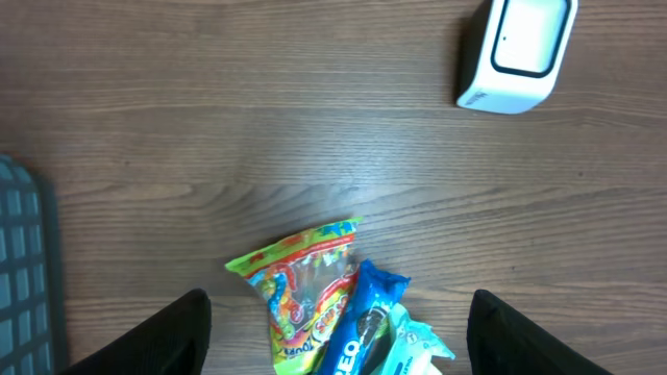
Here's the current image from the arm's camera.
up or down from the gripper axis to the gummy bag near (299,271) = down
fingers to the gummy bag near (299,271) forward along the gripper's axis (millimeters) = 190
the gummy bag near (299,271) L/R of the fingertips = left
